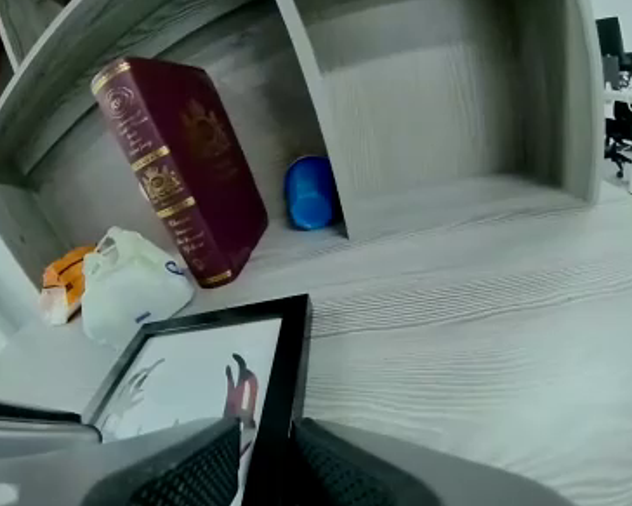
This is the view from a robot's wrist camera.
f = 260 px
Looking at the point at (504, 251) and the point at (252, 369), the camera sits closer to the point at (252, 369).
The distance between the lens and the point at (210, 393) is 12 cm.
From the lens, the point at (433, 376) is about 11 cm away.
The depth at the point at (341, 390) is 12 cm.
The distance from the camera to the point at (164, 127) is 19 cm.
Relative to the camera, the point at (367, 65) sits at a depth of 29 cm.
